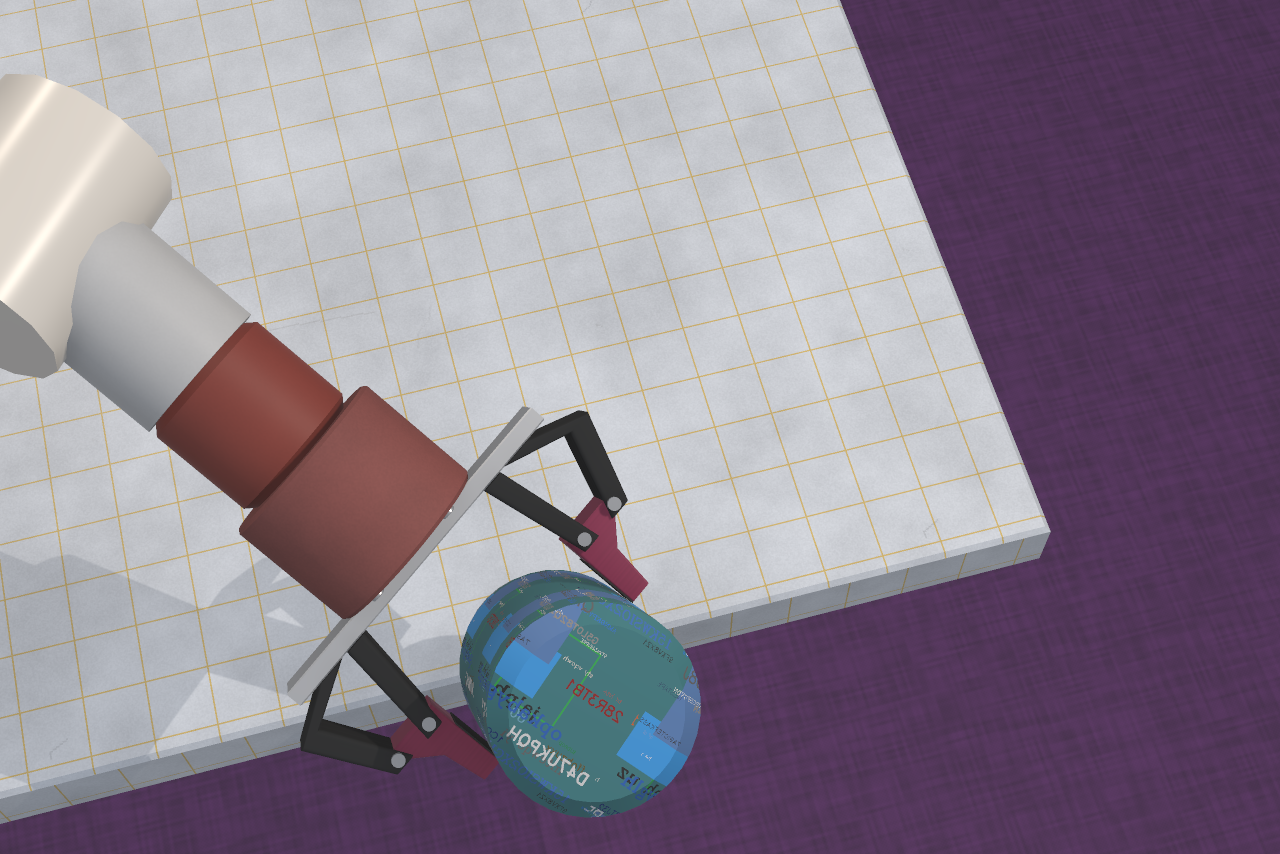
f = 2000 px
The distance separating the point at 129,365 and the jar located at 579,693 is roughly 17.0 centimetres.
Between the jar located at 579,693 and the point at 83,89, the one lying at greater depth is the point at 83,89.
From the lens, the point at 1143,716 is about 146.6 centimetres away.
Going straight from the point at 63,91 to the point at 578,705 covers 24.3 centimetres.
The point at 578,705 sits 60.2 centimetres from the camera.
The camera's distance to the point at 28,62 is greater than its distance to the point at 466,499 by 24.7 centimetres.
